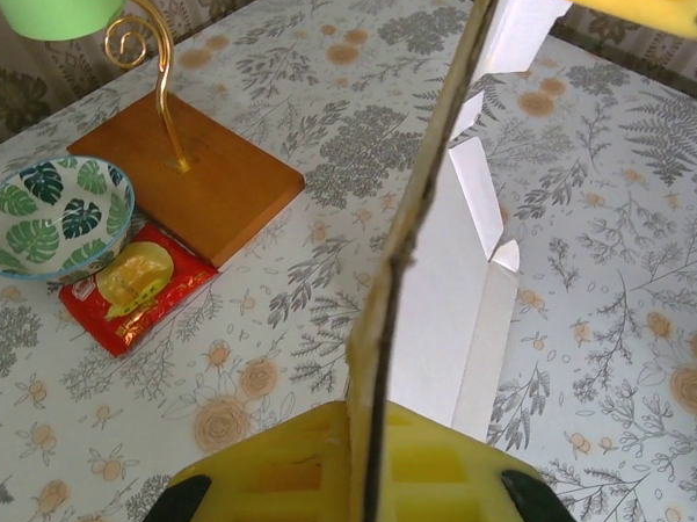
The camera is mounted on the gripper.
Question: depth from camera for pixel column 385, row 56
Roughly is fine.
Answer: Roughly 22 in

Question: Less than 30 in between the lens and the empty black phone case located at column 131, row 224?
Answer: No empty black phone case visible

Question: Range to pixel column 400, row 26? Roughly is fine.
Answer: Roughly 23 in

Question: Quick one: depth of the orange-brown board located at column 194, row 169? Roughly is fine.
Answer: Roughly 17 in

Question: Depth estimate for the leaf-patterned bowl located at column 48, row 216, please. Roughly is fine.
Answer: Roughly 16 in

